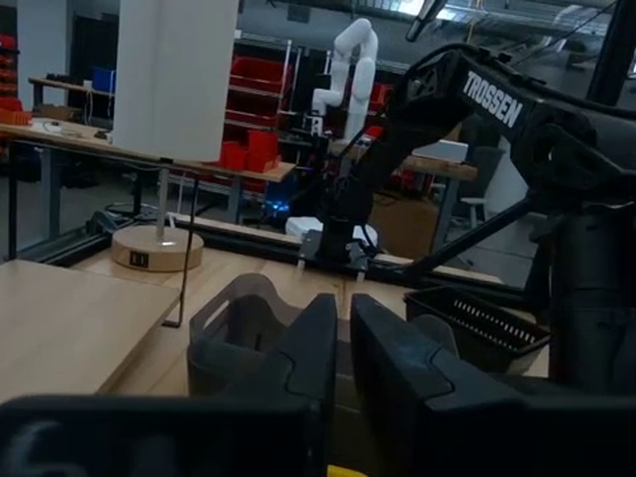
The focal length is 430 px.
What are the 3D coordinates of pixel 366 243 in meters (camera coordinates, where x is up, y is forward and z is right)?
(-0.009, 0.819, 0.091)

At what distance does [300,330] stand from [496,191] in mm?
3882

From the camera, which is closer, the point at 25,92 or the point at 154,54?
the point at 154,54

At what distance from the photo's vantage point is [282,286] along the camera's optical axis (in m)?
0.677

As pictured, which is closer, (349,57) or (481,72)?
(481,72)

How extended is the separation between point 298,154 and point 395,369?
319.7 cm

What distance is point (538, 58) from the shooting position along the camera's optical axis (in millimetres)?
4559

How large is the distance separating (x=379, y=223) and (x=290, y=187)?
2.642 ft

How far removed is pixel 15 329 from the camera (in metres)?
0.377

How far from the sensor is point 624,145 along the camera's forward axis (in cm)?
27.9

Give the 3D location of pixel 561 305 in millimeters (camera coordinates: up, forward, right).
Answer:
(-42, 270, 153)

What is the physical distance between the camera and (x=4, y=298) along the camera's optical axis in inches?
16.54

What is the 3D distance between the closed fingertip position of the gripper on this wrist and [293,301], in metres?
0.526

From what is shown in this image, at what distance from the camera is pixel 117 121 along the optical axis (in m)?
0.601

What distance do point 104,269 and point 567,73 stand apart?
5198mm

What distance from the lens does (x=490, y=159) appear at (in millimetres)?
3378

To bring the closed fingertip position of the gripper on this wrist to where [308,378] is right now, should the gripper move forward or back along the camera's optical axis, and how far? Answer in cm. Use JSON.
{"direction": "back", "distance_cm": 4.6}

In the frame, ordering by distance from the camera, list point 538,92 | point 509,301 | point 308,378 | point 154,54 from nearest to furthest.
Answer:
1. point 308,378
2. point 538,92
3. point 154,54
4. point 509,301

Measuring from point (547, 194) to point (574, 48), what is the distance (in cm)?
525.7

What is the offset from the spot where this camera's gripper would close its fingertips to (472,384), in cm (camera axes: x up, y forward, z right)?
(-0.1, -4.7, 1.4)

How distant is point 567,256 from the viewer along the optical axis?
27.5 cm

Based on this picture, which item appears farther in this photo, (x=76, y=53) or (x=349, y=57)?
(x=76, y=53)

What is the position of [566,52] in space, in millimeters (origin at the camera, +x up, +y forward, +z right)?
(1952, 4521, 2605)

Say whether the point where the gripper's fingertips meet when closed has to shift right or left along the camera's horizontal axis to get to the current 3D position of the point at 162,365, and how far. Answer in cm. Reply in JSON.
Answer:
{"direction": "left", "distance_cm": 16.2}

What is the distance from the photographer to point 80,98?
3.898 m

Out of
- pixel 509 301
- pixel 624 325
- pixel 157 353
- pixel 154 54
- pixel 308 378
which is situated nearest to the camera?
pixel 308 378

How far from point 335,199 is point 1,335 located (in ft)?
1.648
